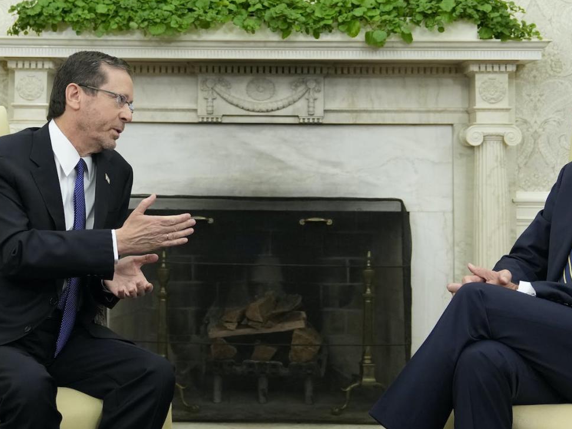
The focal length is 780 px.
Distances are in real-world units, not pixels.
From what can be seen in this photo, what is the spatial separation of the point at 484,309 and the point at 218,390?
1902 mm

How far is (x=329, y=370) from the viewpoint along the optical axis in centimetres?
346

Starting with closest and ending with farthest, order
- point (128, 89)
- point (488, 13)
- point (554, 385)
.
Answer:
point (554, 385) < point (128, 89) < point (488, 13)

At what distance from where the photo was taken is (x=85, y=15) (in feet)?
11.0

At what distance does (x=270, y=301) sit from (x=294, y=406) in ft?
1.55

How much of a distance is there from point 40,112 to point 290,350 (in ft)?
5.02

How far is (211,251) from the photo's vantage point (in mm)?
3483

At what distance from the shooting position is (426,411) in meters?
1.71

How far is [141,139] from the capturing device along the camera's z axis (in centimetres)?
363

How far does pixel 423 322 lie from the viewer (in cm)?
356

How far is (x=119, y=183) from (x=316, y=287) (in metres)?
1.51

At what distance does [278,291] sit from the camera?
3.47 metres

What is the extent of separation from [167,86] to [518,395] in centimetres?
237

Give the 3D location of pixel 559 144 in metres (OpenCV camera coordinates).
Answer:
(1.28, -0.33, 3.64)

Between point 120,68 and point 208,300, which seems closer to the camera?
point 120,68

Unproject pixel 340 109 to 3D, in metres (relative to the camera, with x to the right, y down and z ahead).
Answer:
(0.25, -0.48, 3.58)

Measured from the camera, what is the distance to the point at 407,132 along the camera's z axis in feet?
11.8

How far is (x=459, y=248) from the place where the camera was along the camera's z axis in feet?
11.7

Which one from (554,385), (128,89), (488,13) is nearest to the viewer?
(554,385)

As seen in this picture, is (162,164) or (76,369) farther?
(162,164)

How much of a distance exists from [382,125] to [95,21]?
1347 millimetres

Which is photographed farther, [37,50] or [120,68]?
[37,50]

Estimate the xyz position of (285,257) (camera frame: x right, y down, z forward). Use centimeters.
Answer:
(0, 19, 351)
